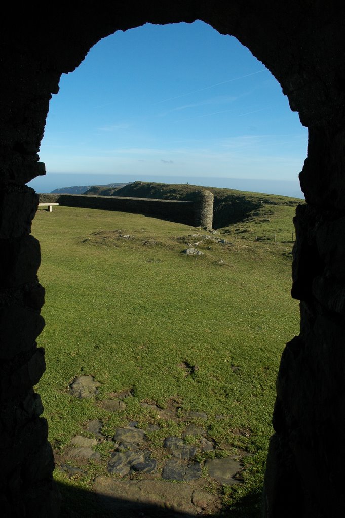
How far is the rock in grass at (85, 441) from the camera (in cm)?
466.0
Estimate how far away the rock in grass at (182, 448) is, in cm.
463.7
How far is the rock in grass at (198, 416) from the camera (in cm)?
527.3
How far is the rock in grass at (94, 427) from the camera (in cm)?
494.9
